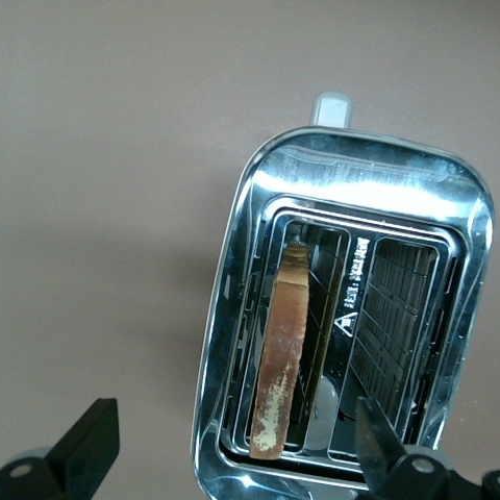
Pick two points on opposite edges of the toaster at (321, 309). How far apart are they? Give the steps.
Real span ≈ 15.4 cm
Edge pixels: (214, 285), (468, 342)
Apparent span = √((468 − 214)² + (342 − 285)²) = 260 px
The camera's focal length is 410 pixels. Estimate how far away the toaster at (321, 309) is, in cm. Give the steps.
Distance from the camera = focal length × real span / apparent span = 410 × 15.4 / 260 = 24.3 cm
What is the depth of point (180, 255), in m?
0.41
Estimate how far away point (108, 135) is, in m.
0.40
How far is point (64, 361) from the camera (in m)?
0.43
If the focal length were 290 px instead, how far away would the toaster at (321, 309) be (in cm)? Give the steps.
Distance from the camera = focal length × real span / apparent span = 290 × 15.4 / 260 = 17.2 cm
